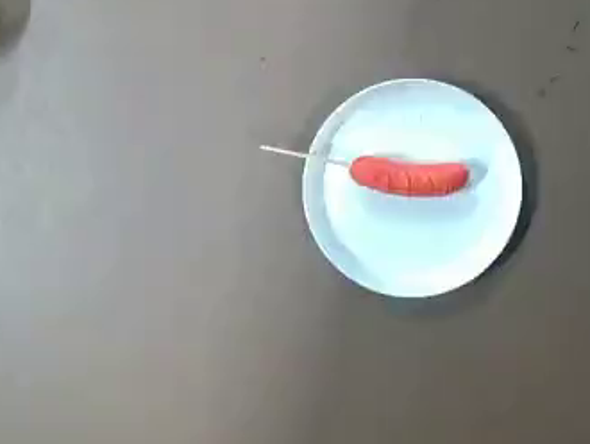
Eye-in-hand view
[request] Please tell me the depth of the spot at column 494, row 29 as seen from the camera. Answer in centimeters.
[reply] 56.4
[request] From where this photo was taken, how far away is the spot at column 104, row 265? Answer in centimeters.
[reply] 64.6
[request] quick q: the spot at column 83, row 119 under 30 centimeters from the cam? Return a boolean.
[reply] false
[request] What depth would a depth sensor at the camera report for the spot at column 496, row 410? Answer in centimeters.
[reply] 60.6
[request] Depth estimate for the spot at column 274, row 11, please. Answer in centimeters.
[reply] 59.1
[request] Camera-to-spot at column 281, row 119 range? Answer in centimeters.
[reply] 60.3
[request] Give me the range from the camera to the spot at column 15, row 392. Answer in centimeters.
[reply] 67.7
